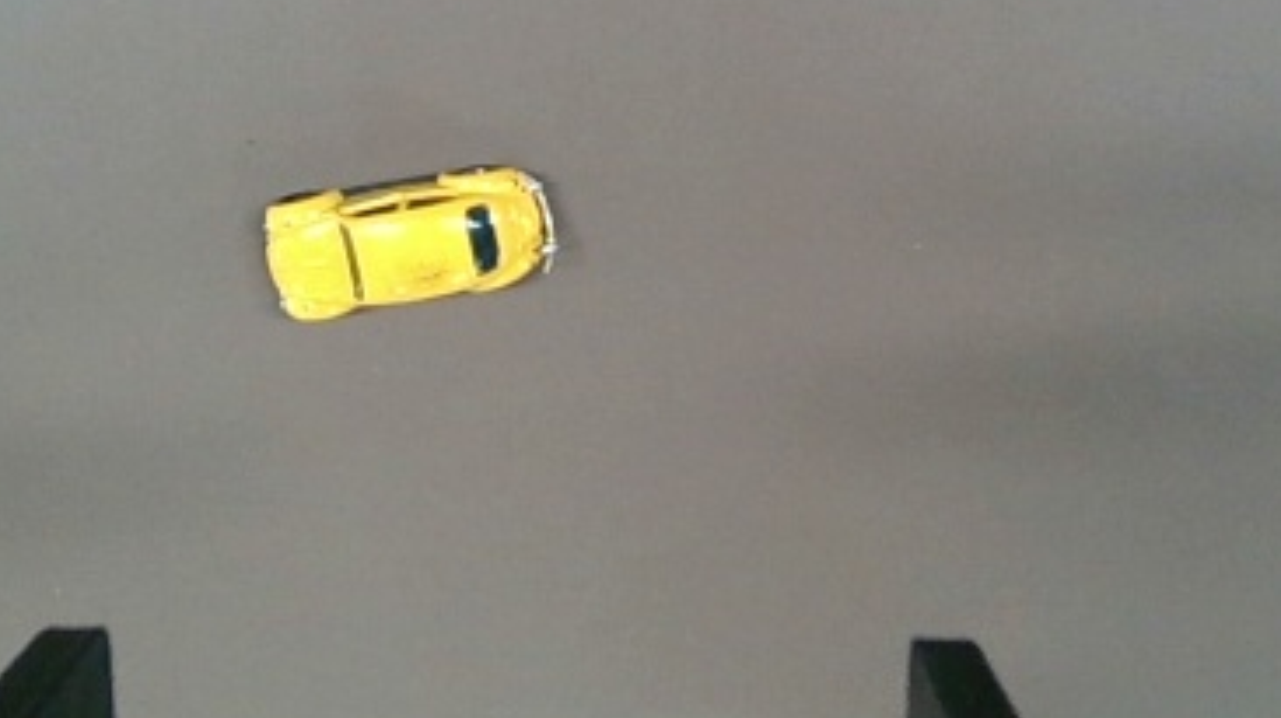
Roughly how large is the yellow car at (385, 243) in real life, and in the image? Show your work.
Real size ≈ 10.7 cm
Edges: (271, 263), (551, 216)
Apparent size = √((551 - 271)² + (263 - 216)²) = 284 px
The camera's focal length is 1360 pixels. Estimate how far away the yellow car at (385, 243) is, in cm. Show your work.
Depth = focal length × real size / apparent size = 1360 × 10.7 / 284 = 51.2 cm
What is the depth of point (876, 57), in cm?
51.6
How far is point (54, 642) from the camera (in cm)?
14.7
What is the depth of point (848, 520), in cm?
55.2
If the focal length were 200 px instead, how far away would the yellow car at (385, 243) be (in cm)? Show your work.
Depth = focal length × real size / apparent size = 200 × 10.7 / 284 = 7.5 cm
